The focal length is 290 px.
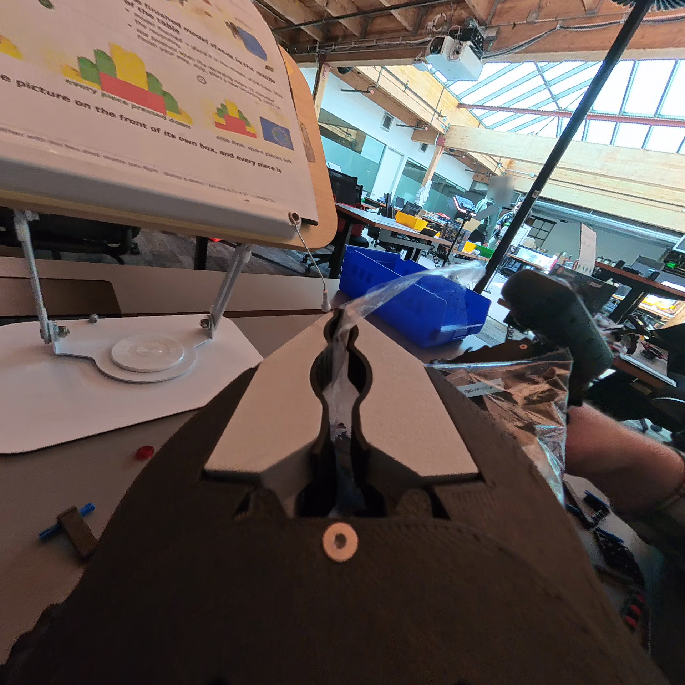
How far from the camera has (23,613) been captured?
13.6cm

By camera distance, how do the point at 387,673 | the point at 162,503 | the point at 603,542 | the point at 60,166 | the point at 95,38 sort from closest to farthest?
the point at 387,673, the point at 162,503, the point at 60,166, the point at 95,38, the point at 603,542

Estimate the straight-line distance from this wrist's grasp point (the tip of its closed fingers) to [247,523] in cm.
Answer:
11.2

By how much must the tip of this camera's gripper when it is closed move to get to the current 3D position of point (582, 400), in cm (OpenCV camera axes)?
(18.7, 6.1, 7.2)

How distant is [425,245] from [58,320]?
9.558 ft

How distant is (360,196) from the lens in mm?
4071

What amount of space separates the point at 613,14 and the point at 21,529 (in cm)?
525.5

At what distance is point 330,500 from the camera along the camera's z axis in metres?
0.201

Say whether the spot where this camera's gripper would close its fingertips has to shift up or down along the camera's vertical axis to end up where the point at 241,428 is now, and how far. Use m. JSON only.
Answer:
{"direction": "down", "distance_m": 0.038}

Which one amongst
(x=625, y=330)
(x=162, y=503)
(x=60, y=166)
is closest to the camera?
(x=162, y=503)

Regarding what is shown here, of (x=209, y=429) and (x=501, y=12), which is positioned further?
(x=501, y=12)

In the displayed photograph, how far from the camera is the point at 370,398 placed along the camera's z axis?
0.083 meters

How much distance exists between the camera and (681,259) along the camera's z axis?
409.1 cm

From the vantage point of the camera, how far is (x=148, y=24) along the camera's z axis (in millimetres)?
211

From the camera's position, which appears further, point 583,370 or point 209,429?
point 583,370

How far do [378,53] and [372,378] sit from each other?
270.83 inches

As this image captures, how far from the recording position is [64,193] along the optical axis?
0.162m

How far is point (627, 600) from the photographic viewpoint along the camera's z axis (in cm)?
23.7

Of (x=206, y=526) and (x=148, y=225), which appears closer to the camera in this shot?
(x=206, y=526)

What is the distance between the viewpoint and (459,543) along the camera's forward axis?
49 millimetres

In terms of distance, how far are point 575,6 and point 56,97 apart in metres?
5.289

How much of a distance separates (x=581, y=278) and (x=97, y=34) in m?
1.939

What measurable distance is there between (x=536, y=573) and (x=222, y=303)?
339 millimetres

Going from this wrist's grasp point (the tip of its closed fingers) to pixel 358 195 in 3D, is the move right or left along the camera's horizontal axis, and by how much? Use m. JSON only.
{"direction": "right", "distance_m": 0.229}

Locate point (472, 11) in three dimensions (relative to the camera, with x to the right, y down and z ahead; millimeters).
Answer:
(1604, -4093, 3554)

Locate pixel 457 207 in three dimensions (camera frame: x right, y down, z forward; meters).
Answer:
(1.186, -1.392, 2.962)

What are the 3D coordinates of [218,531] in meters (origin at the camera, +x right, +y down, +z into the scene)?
(-0.022, 0.033, 0.051)
